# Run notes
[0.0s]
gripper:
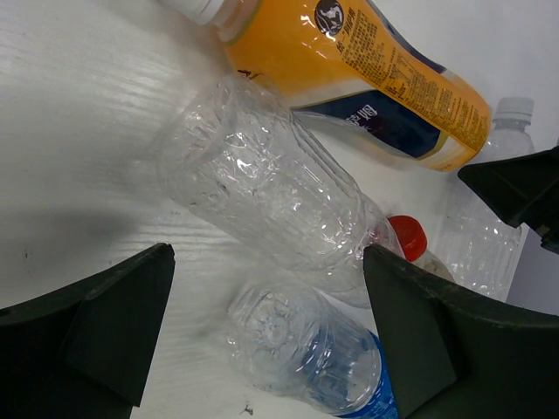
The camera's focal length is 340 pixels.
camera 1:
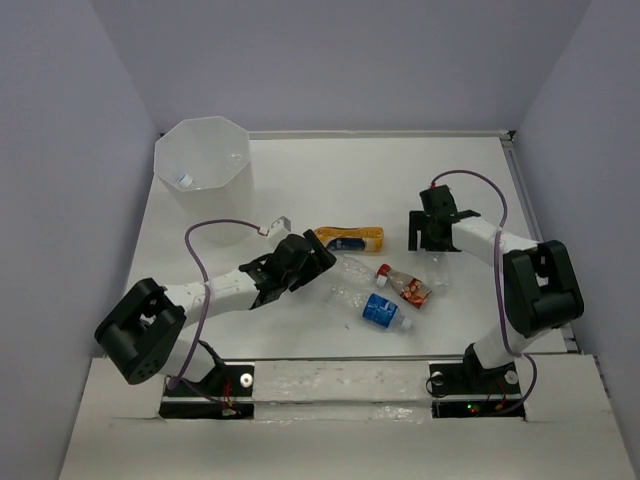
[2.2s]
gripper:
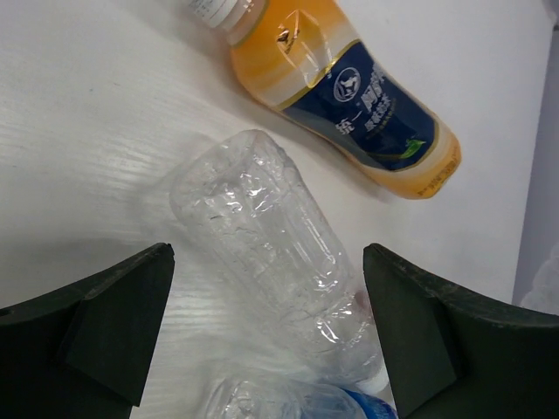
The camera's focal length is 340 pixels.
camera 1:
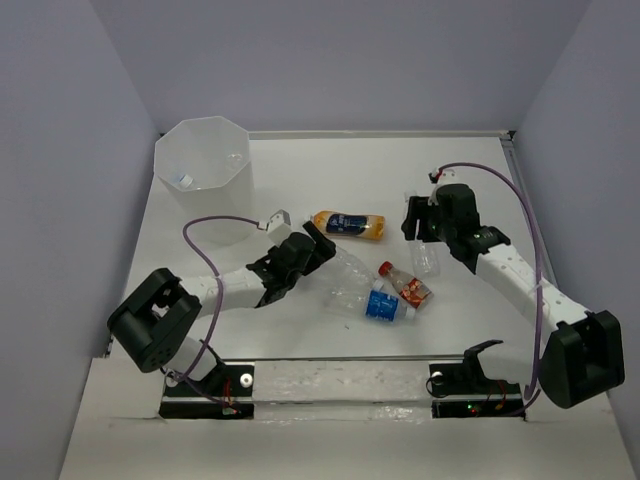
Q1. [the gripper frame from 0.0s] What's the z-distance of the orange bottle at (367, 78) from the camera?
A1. Around 15.1 cm

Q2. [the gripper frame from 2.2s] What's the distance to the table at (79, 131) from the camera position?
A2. Around 14.7 cm

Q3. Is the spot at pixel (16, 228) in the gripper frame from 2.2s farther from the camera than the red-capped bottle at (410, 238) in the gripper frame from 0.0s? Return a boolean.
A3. False

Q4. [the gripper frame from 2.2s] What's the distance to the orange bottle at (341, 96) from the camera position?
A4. Around 17.3 cm

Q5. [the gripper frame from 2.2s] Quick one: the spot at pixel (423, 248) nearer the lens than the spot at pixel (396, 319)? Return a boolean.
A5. False

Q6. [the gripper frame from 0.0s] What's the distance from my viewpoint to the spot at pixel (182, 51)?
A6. Around 15.5 cm

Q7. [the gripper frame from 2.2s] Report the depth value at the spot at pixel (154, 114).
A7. Around 16.7 cm

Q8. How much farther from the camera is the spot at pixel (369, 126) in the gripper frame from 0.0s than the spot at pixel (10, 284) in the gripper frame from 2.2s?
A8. 4.5 cm

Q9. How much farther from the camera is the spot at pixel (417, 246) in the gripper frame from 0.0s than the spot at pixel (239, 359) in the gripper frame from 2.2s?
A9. 5.2 cm

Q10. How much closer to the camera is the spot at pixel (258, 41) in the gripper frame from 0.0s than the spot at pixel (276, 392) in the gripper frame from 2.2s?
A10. 10.3 cm

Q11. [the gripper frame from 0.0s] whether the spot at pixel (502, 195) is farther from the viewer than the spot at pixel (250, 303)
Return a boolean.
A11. True

